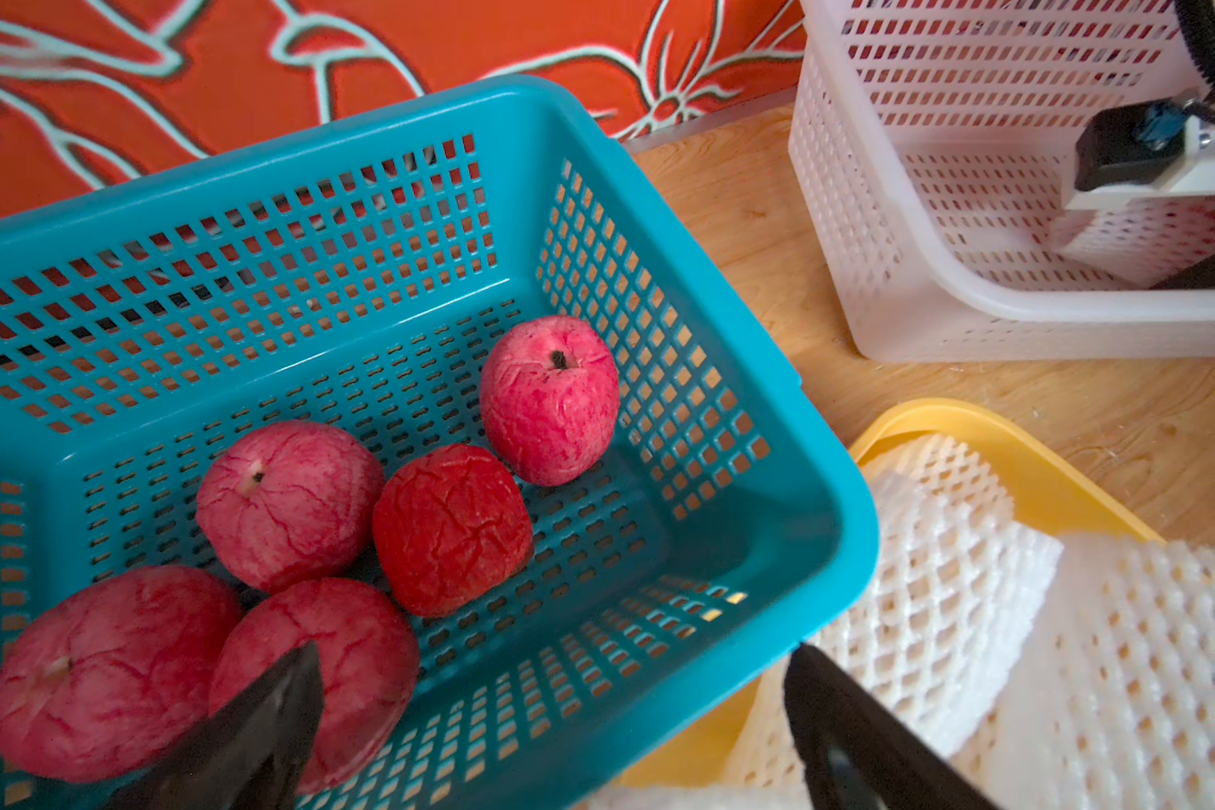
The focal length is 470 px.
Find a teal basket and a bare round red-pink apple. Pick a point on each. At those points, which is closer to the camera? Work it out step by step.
Teal basket: pixel (310, 275), depth: about 25.0 cm
Bare round red-pink apple: pixel (287, 494), depth: about 18.7 cm
Comparison: 18.7 < 25.0
Closer: bare round red-pink apple
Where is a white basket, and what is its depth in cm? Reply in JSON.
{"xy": [952, 93], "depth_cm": 34.6}
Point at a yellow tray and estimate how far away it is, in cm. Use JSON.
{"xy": [1063, 502], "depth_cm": 20.7}
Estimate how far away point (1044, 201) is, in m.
0.361
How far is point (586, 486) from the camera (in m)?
0.258
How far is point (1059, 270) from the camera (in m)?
0.334
